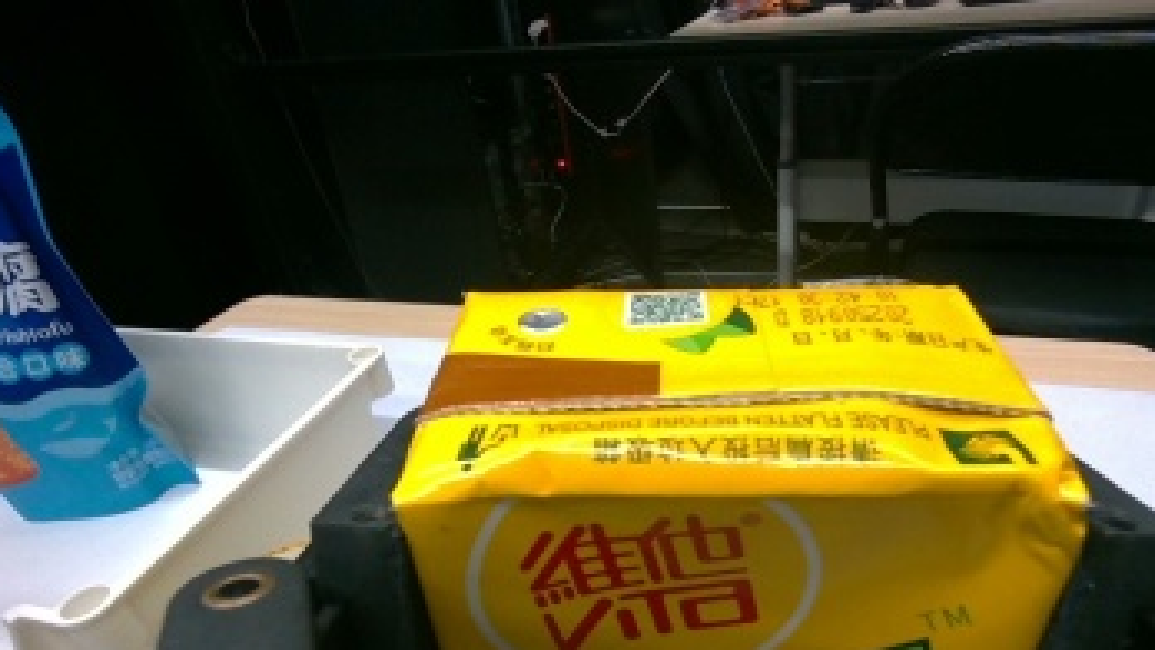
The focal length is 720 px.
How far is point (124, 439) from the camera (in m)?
0.403
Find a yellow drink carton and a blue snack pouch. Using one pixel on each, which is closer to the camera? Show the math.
Yellow drink carton: at (738, 499), depth ~ 6.2 cm
Blue snack pouch: at (24, 366), depth ~ 36.6 cm
Depths: 6.2 < 36.6
Answer: yellow drink carton
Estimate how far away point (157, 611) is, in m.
0.272
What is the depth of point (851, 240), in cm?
193.1
